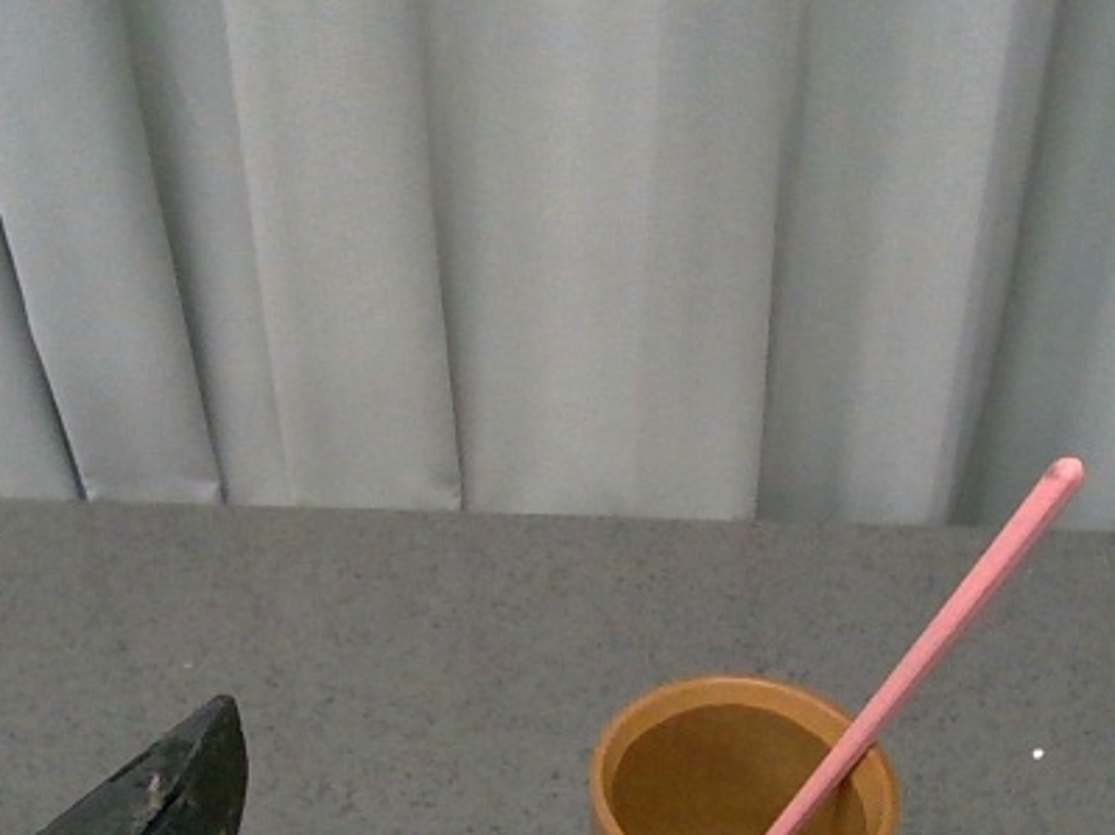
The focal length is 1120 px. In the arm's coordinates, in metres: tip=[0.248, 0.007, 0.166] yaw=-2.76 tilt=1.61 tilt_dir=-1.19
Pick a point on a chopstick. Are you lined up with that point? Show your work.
Chopstick: at (909, 668)
Where the gripper would land if lowered vertically: below the image
Error right in the image ≈ 0.074 m
Error up in the image ≈ 0.159 m
Image right, in the arm's axes = (cos(yaw), sin(yaw)) = (cos(-2.76), sin(-2.76)) = (-0.928, -0.372)
Image up, in the arm's axes = (-sin(yaw), cos(yaw)) = (0.372, -0.928)
Move = error right · image right + error up · image up = 0.074 · (-0.928, -0.372) + 0.159 · (0.372, -0.928) = (-0.010, -0.175) m
Target = tip + move = (0.248, 0.007) + (-0.010, -0.175) = (0.238, -0.168) m
Distance to move = √((-0.010)² + (-0.175)²) = 0.175 m
Lined up (within 0.02 m)? 0.175 ≥ 0.02, so no
